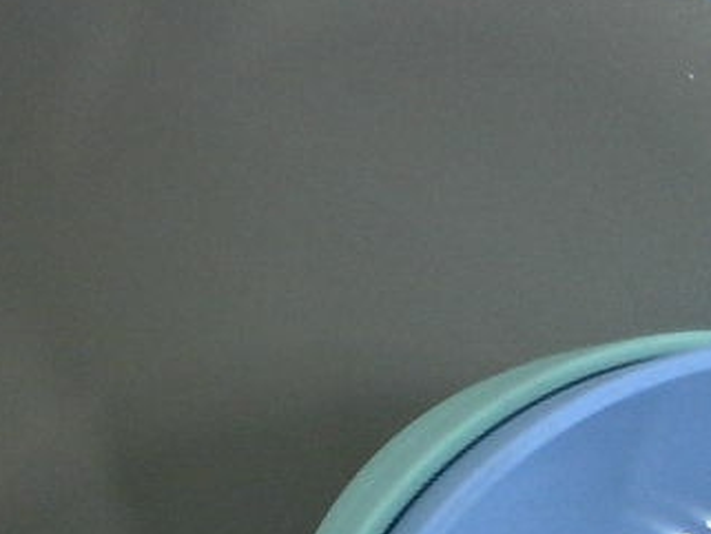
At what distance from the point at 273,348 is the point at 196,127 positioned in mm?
51

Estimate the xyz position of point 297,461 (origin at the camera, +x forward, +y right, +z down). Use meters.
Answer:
(0.229, -0.013, 0.044)

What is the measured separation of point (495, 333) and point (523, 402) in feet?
0.11

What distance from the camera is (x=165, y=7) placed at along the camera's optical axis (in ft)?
0.71

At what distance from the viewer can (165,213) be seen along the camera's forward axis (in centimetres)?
21.9

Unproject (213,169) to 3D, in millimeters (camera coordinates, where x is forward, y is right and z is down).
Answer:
(220, -30, -21)

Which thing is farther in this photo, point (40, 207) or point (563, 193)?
point (563, 193)

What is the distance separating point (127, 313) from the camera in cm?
21.9

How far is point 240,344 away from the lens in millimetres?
224

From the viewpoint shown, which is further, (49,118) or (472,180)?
(472,180)

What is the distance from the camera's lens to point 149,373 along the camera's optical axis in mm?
221

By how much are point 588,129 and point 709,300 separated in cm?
4.9

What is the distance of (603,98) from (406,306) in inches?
2.49

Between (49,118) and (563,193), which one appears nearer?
(49,118)

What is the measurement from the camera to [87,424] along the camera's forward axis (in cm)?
21.9

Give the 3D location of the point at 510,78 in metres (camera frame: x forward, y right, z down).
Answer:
(0.232, 0.033, -0.041)

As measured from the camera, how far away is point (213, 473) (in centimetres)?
22.6

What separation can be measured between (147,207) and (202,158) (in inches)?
0.62

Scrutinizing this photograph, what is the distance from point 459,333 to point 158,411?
69mm

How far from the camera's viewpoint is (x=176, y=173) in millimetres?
218

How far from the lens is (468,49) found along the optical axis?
22.9 centimetres
